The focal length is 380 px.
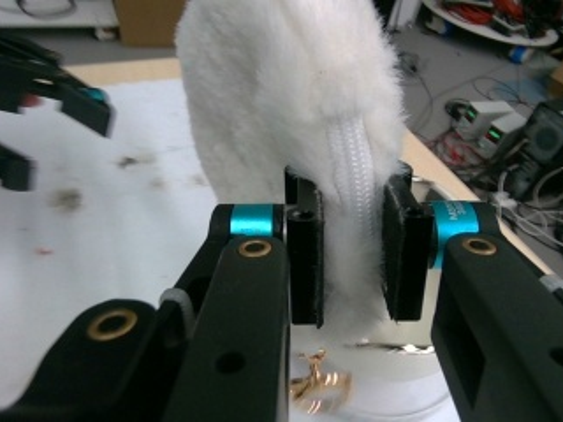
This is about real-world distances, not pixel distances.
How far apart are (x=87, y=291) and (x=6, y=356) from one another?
2.27 inches

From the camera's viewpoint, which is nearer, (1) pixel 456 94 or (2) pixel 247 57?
(2) pixel 247 57

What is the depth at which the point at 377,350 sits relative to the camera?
0.628 ft

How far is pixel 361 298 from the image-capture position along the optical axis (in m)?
0.109

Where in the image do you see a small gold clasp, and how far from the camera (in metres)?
(319, 387), 0.243 metres

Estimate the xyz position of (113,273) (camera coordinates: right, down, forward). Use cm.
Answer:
(-12.6, 4.7, 30.2)

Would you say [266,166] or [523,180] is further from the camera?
[523,180]

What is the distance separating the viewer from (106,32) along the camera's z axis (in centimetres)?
169.6

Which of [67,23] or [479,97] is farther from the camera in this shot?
[479,97]

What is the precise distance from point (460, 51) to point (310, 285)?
2.696 meters

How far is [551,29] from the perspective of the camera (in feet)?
7.761

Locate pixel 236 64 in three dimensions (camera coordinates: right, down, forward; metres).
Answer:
(-0.013, -0.043, 0.114)

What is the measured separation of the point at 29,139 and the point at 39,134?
0.011m

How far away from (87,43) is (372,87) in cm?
191.2

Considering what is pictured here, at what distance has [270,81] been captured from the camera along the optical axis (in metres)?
0.102

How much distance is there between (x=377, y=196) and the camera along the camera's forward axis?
102 mm

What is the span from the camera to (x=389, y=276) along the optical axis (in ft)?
0.319

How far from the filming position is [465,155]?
155.1 centimetres
